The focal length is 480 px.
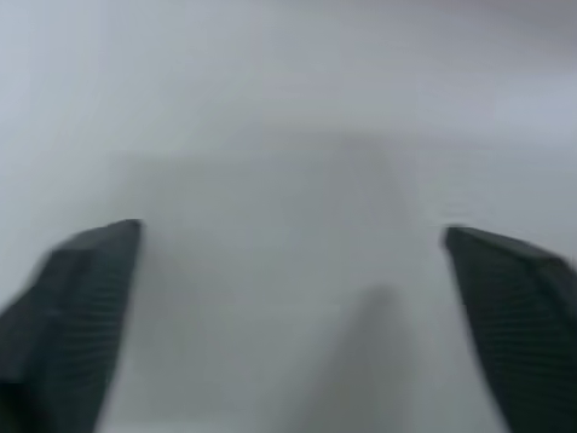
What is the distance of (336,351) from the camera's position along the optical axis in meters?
0.106

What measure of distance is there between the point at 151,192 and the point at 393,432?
7.4 cm

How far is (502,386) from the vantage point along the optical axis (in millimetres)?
80

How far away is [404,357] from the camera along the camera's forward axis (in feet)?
0.351

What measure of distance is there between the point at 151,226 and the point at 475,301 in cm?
6.9

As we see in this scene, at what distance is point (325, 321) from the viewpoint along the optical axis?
10.8 cm

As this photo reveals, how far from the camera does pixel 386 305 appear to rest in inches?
4.36

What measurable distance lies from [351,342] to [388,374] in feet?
0.034

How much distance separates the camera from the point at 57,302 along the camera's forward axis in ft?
0.208

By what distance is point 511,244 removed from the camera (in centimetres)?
8.4

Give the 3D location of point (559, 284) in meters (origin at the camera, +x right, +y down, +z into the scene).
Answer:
(0.039, 0.010, 0.071)

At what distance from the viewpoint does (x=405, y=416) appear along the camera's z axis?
3.98 inches

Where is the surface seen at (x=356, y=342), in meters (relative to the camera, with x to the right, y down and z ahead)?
(0.015, 0.028, 0.107)

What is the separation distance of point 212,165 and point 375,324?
53 millimetres

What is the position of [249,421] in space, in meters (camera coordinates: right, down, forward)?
(-0.008, 0.041, 0.095)

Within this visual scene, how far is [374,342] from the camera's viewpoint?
10.7 centimetres

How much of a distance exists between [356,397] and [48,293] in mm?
67
